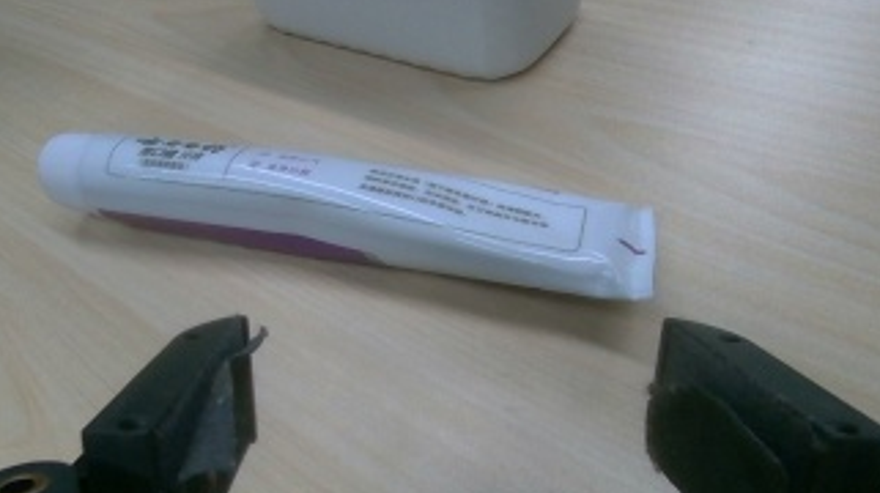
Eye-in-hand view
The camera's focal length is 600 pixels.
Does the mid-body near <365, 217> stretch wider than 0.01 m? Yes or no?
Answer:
Yes
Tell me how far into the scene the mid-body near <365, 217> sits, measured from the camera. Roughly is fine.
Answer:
0.17 m
